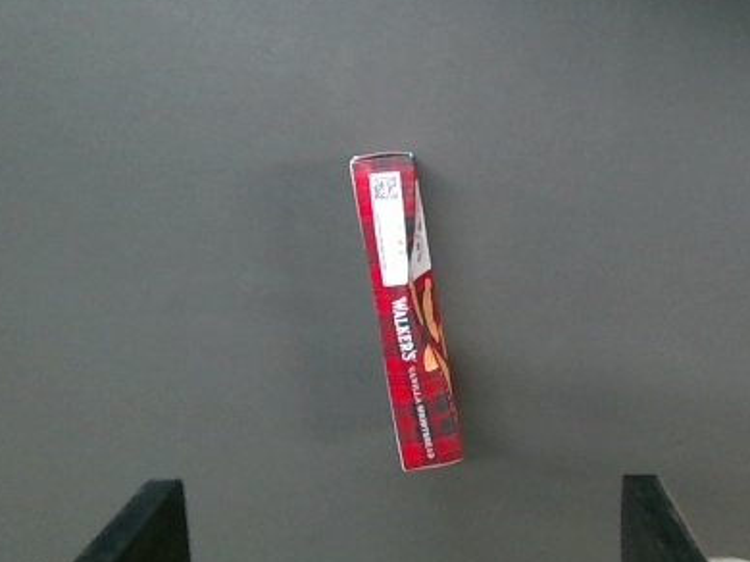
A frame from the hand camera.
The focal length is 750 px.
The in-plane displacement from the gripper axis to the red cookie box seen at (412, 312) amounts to 1.3 cm left and 4.7 cm down.
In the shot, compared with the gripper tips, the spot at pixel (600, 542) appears lower.
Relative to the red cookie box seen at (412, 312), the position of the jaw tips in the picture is lower.
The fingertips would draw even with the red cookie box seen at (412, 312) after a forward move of 32.3 cm.
